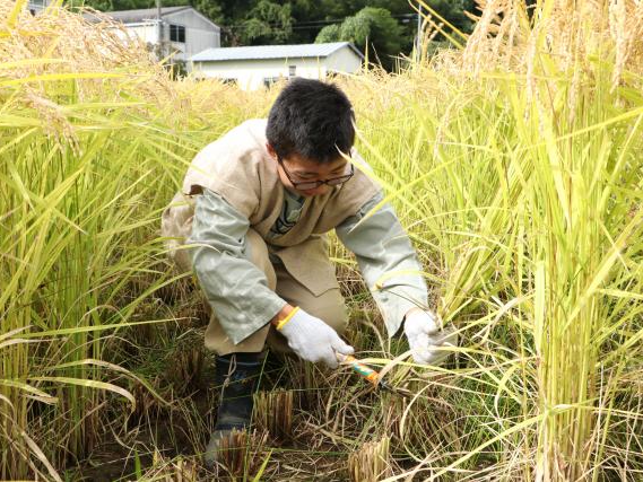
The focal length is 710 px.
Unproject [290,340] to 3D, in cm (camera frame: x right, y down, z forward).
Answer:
(-9, 28, 198)

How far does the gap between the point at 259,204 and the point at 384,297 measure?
18.5 inches

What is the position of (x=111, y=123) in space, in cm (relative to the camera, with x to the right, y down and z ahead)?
(-40, -22, 134)

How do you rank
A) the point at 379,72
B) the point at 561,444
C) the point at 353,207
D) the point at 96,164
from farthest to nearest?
the point at 379,72, the point at 353,207, the point at 96,164, the point at 561,444

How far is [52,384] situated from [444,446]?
3.23ft

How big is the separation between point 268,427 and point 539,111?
1179 millimetres

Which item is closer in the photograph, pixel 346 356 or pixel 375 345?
pixel 346 356

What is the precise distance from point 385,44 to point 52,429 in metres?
38.6

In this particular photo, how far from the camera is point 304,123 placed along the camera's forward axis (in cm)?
184

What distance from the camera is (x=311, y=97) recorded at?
74.6 inches

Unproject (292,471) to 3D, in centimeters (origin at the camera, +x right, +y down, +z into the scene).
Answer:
(-7, 58, 178)

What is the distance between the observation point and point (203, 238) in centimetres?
200

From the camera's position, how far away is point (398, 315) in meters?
2.01

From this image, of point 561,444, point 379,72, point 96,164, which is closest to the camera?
point 561,444

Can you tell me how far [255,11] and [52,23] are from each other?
50.7 metres

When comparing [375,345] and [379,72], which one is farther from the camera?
[379,72]

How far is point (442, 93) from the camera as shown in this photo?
101 inches

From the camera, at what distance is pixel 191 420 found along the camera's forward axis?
2014 mm

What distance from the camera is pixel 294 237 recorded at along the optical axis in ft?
7.72

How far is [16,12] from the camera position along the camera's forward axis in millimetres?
1287

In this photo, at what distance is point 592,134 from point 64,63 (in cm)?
109

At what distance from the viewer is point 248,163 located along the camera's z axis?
2.09m
